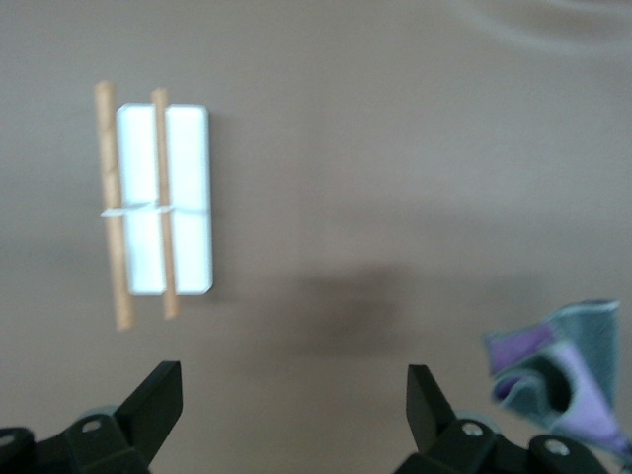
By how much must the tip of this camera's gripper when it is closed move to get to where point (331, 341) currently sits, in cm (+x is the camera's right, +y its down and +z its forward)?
(2.8, 8.1, 38.4)

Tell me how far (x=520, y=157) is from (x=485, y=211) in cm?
8.8

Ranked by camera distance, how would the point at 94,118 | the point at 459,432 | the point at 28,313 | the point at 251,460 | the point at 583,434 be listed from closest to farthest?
the point at 459,432 < the point at 583,434 < the point at 94,118 < the point at 28,313 < the point at 251,460

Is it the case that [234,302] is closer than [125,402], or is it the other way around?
[125,402]

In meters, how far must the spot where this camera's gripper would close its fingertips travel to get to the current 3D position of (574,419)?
0.22

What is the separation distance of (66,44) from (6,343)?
0.39 meters

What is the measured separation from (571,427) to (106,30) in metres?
0.61

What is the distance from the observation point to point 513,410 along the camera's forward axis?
292 millimetres

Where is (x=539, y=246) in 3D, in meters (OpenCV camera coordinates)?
(0.319, 0.007, 0.550)

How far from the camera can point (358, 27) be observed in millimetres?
482

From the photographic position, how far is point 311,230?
1.705 ft

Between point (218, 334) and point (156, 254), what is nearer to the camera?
point (156, 254)

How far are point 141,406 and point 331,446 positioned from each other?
1.751 ft

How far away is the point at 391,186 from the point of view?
0.52 metres

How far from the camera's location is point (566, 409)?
0.27 m

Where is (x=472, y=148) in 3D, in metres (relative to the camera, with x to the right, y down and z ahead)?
(0.209, -0.126, 0.520)

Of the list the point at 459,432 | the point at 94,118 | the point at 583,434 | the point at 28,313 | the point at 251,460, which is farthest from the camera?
the point at 251,460

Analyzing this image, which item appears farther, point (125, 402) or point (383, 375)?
point (383, 375)

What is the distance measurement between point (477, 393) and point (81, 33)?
72.7 cm

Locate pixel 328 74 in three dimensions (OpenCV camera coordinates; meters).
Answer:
(0.012, -0.213, 0.488)

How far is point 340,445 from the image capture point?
578 millimetres

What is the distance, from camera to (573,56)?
0.51 meters

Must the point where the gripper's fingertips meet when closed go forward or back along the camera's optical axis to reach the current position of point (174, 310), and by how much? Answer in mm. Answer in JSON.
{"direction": "forward", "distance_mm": 259}

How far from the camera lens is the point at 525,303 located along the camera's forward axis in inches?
22.15

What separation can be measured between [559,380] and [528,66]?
16.66 inches

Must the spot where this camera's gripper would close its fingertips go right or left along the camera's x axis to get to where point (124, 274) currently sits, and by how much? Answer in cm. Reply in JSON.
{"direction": "left", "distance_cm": 18.4}

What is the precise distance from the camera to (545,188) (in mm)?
537
